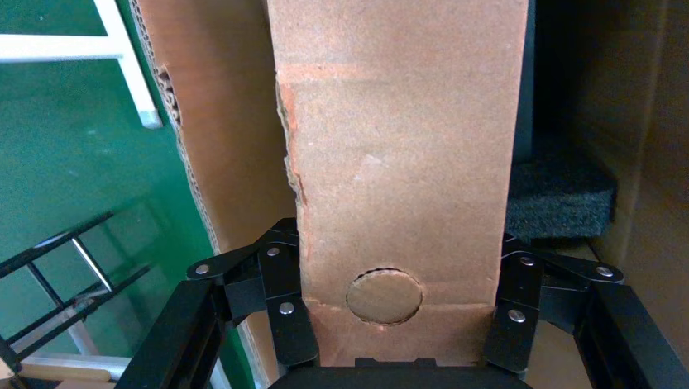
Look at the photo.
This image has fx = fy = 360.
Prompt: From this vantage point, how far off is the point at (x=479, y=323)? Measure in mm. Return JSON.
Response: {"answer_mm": 101}

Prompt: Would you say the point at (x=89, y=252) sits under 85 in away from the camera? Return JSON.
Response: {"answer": true}

